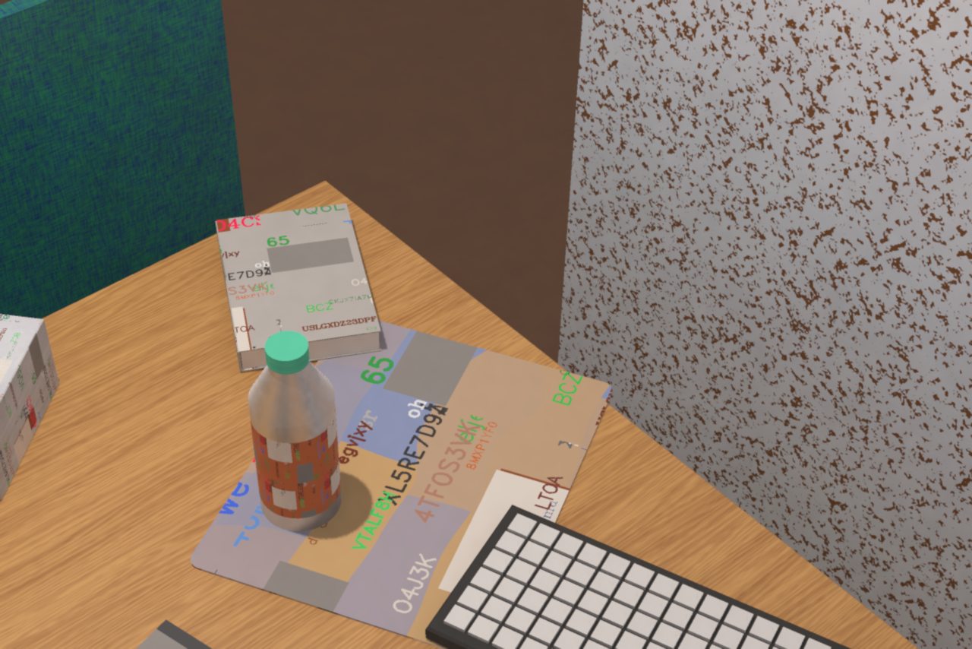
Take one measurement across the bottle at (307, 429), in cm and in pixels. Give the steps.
Real span ≈ 6.0 cm
Endpoints: (252, 434), (337, 427)
Span in the image = √((337 - 252)² + (434 - 427)²) = 85 px
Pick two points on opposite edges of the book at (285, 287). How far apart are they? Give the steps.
Real span ≈ 11.9 cm
Endpoints: (227, 296), (365, 275)
Span in the image = √((365 - 227)² + (296 - 275)²) = 140 px
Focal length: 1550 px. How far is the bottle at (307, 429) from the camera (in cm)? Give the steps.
Depth = focal length · real span / span in the image = 1550 · 6.0 / 85 = 109.4 cm
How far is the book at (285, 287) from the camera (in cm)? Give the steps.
Depth = focal length · real span / span in the image = 1550 · 11.9 / 140 = 131.8 cm
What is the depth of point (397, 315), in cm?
133.3
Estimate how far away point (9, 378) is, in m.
1.166
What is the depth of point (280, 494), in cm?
112.9
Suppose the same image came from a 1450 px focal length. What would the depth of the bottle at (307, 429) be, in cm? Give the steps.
Depth = focal length · real span / span in the image = 1450 · 6.0 / 85 = 102.4 cm
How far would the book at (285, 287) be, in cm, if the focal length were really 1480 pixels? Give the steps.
Depth = focal length · real span / span in the image = 1480 · 11.9 / 140 = 125.8 cm
